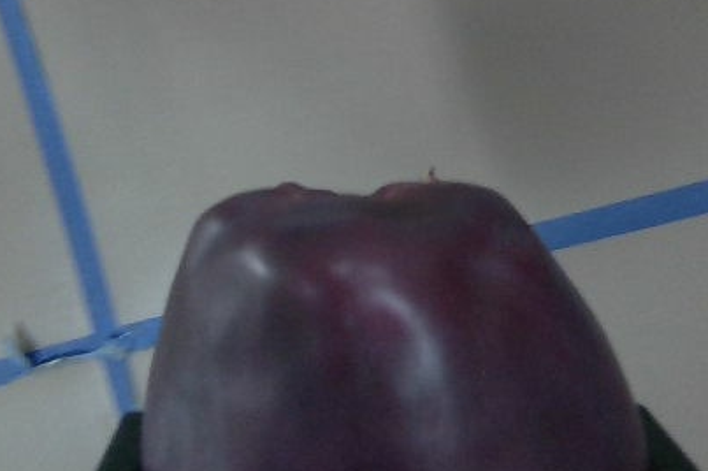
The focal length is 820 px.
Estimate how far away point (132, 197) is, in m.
0.28
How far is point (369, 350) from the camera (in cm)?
12.8
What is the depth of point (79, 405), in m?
0.29
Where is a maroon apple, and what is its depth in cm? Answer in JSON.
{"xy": [389, 384], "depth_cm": 12.7}
